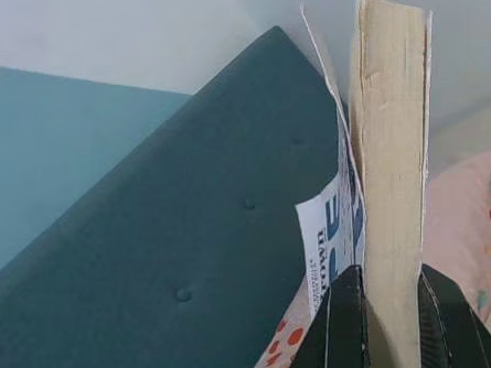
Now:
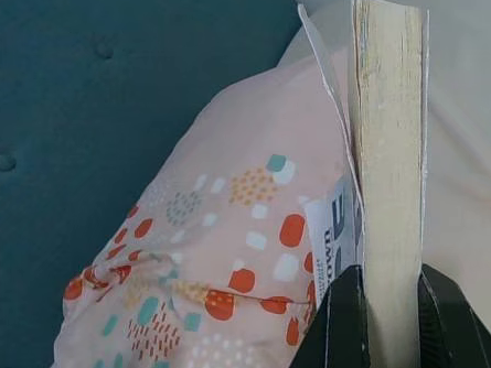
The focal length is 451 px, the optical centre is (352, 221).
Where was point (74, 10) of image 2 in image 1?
[229, 177]
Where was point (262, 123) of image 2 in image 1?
hidden
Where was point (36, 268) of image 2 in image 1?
out of view
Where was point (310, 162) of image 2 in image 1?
[432, 262]
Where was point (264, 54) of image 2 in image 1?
hidden
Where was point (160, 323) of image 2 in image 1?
out of view
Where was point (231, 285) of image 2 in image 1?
out of view
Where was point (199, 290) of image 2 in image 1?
out of view
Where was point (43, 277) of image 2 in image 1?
out of view
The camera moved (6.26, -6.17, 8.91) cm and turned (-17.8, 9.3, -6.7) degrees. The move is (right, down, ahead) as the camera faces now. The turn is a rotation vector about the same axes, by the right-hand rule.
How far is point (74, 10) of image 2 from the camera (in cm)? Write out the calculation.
Same point in image 1: (229, 177)
Lens distortion: small
Corrected for the turn = (229, 177) rotated by (17.8, -9.3, 6.7) degrees = (146, -4)
Shift in x = 146 - 74 = 72 px
Pixels from centre = 146 - 352 = -206 px
Depth = (focal length × move right - pixels from centre × move ahead) / shift = (451 × 6.26 - (-206) × 8.91) / 72 = (2823.26 - (-1835.46)) / 72 = 4658.72 / 72 = 64.7 cm
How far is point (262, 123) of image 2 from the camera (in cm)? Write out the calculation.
Same point in image 1: hidden, so can't triangulate
Depth ≈ 58.8 cm
